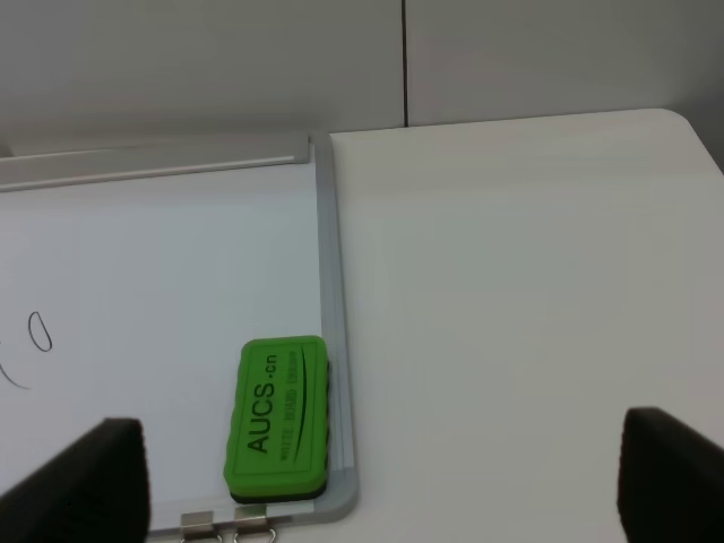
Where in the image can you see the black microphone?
not in the image
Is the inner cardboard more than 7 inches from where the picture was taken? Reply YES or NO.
no inner cardboard in this image
